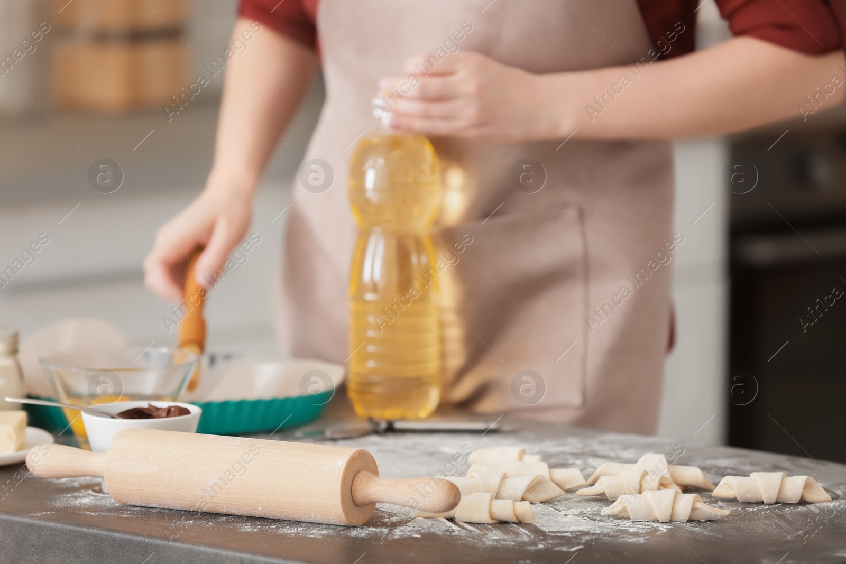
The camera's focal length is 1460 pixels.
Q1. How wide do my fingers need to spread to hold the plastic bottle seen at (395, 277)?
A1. ~0.3 feet

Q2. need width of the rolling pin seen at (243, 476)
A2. ~0.2 feet

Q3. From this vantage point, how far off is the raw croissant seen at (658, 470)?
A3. ~4.1 feet

